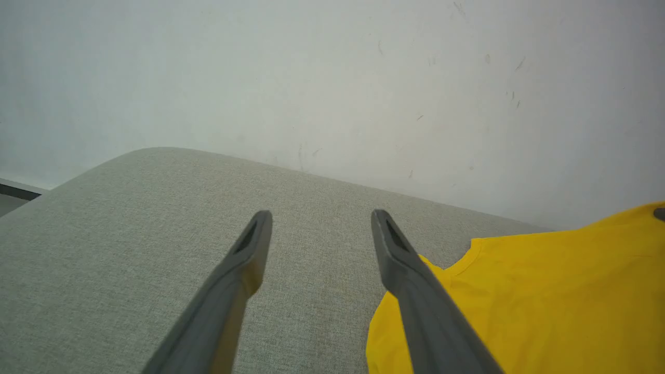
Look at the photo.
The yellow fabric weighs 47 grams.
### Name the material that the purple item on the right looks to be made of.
The item on the right is yellow, not purple, and it looks like fabric.

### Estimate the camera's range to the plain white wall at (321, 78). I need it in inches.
20.7 inches

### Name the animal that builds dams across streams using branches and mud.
The beaver

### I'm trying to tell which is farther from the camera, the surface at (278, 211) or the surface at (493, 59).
The surface at (493, 59)

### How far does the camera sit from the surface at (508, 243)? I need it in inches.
13.1 inches

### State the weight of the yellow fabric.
47 grams

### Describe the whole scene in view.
A wide grey surface with a rounded corner stretches out in front of a pale, slightly scuffed wall. A bright yellow piece of fabric lies on the right side of the surface. Two dark gripper fingers reach in from the bottom of the view.

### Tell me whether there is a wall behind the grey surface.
Yes, there is.

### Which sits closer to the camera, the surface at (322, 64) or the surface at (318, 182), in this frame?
The surface at (318, 182)

